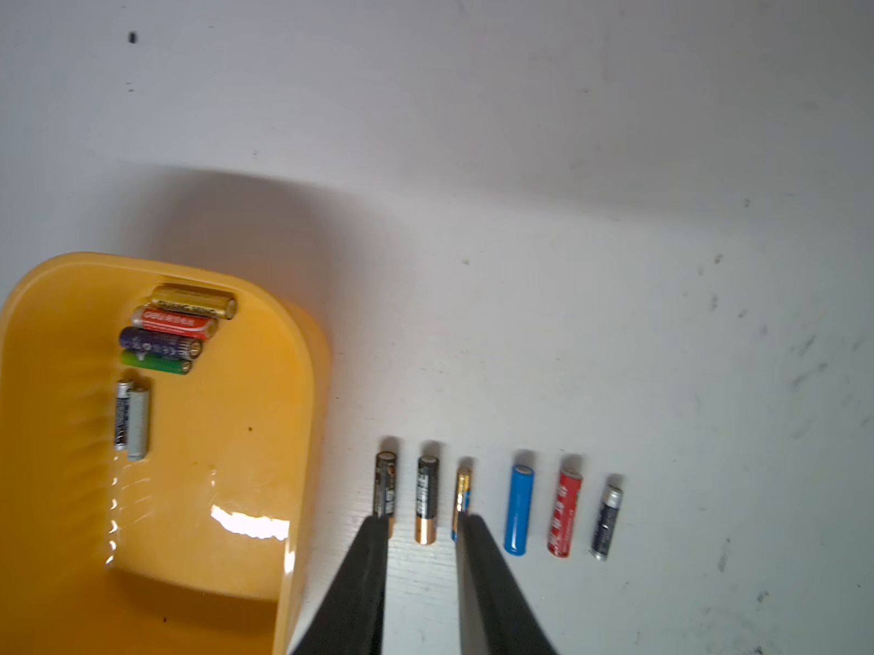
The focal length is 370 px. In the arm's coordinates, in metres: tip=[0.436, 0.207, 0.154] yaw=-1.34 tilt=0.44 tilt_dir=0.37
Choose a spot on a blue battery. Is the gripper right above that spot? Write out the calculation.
Blue battery: pixel (520, 496)
Going straight down, the gripper lands at: (430, 405)
Error right in the picture ≈ 0.055 m
Error up in the picture ≈ -0.048 m
Picture right, in the arm's axes = (cos(yaw), sin(yaw)) = (cos(-1.34), sin(-1.34)) = (0.229, -0.973)
Picture up, in the arm's axes = (-sin(yaw), cos(yaw)) = (0.973, 0.229)
Move = error right × picture right + error up × picture up = 0.055 × (0.229, -0.973) + (-0.048) × (0.973, 0.229) = (-0.034, -0.065) m
Goal = tip + move = (0.436, 0.207) + (-0.034, -0.065) = (0.402, 0.142) m
Length of the move = √((-0.034)² + (-0.065)²) = 0.073 m
Lined up (within 0.02 m)? 0.073 ≥ 0.02, so no
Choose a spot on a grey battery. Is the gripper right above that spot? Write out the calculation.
Grey battery: pixel (611, 494)
Going straight down, the gripper lands at: (430, 405)
Error right in the picture ≈ 0.111 m
Error up in the picture ≈ -0.048 m
Picture right, in the arm's axes = (cos(yaw), sin(yaw)) = (cos(-1.34), sin(-1.34)) = (0.229, -0.973)
Picture up, in the arm's axes = (-sin(yaw), cos(yaw)) = (0.973, 0.229)
Move = error right × picture right + error up × picture up = 0.111 × (0.229, -0.973) + (-0.048) × (0.973, 0.229) = (-0.021, -0.119) m
Goal = tip + move = (0.436, 0.207) + (-0.021, -0.119) = (0.415, 0.088) m
Length of the move = √((-0.021)² + (-0.119)²) = 0.121 m
Lined up (within 0.02 m)? 0.121 ≥ 0.02, so no
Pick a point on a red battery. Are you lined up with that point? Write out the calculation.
Red battery: pixel (560, 533)
Going straight down, the gripper lands at: (430, 405)
Error right in the picture ≈ 0.078 m
Error up in the picture ≈ -0.069 m
Picture right, in the arm's axes = (cos(yaw), sin(yaw)) = (cos(-1.34), sin(-1.34)) = (0.229, -0.973)
Picture up, in the arm's axes = (-sin(yaw), cos(yaw)) = (0.973, 0.229)
Move = error right × picture right + error up × picture up = 0.078 × (0.229, -0.973) + (-0.069) × (0.973, 0.229) = (-0.049, -0.092) m
Goal = tip + move = (0.436, 0.207) + (-0.049, -0.092) = (0.387, 0.115) m
Length of the move = √((-0.049)² + (-0.092)²) = 0.104 m
Lined up (within 0.02 m)? 0.104 ≥ 0.02, so no
